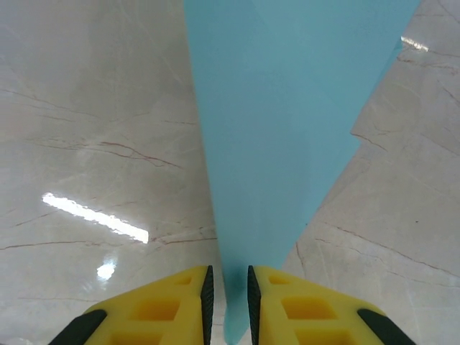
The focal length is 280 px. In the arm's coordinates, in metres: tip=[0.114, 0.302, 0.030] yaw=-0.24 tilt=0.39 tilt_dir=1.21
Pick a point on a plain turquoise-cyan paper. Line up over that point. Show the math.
Plain turquoise-cyan paper: pixel (288, 71)
Spot straight below the gripper: (227, 254)
Error right in the picture ≈ 0.024 m
Error up in the picture ≈ 0.074 m
Picture right, in the arm's axes = (cos(yaw), sin(yaw)) = (cos(-0.24), sin(-0.24)) = (0.971, -0.238)
Picture up, in the arm's axes = (-sin(yaw), cos(yaw)) = (0.238, 0.971)
Move = error right * picture right + error up * picture up = 0.024 * (0.971, -0.238) + 0.074 * (0.238, 0.971) = (0.041, 0.066) m
Goal = tip + move = (0.114, 0.302) + (0.041, 0.066) = (0.155, 0.368) m
Distance to move = sqrt(0.041^2 + 0.066^2) = 0.078 m
Lined up before moving (within 0.02 m)? 0.078 >= 0.02, so no
